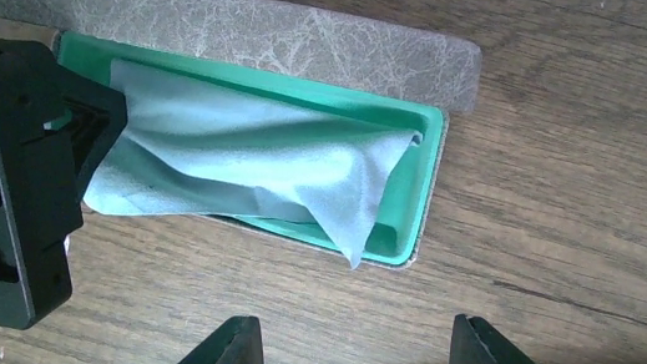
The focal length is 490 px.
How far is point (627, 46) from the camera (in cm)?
18.8
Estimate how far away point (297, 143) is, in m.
0.19
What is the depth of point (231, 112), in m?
0.20
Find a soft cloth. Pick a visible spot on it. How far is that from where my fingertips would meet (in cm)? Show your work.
Where the fingertips would meet: at (355, 346), depth ≈ 9.5 cm
Soft cloth: at (202, 148), depth ≈ 19.4 cm
Forward = object depth − fingertip depth = 19.4 − 9.5 = 9.9 cm
Right of the fingertips ≈ -6.0 cm
Down from the fingertips ≈ -4.3 cm
Distance = √(forward² + right² + down²) = √(9.9² + (-6.0)² + (-4.3)²) = 12.3 cm
